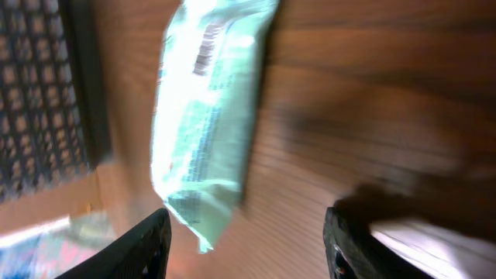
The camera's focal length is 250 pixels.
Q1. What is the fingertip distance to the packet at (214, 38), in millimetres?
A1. around 78mm

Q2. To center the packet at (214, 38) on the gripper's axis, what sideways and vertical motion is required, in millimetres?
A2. left: 13mm and up: 66mm

